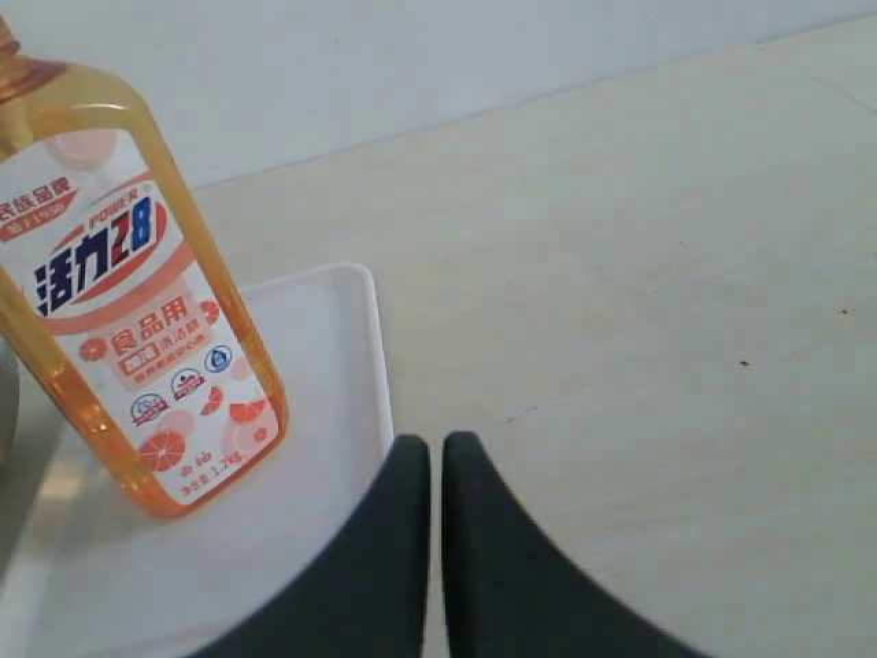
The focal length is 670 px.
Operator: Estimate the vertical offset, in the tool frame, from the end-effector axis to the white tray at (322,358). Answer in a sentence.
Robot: Move 11.2 centimeters down.
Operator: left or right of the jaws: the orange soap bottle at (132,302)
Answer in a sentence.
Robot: Pretty sure it's left.
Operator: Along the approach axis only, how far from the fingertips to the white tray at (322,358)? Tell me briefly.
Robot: About 28.5 centimeters, forward only.
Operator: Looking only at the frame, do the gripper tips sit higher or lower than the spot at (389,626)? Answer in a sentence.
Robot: The gripper tips are higher in the frame.
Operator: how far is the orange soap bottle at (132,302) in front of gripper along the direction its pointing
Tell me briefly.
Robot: Looks like 17.0 centimeters.
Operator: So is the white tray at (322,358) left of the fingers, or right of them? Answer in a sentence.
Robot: I'm going with left.
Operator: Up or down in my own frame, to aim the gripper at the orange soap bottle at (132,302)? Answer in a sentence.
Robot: The gripper should go down.
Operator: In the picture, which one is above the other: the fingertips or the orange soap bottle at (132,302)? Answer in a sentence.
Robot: In the picture, the orange soap bottle at (132,302) is above the fingertips.
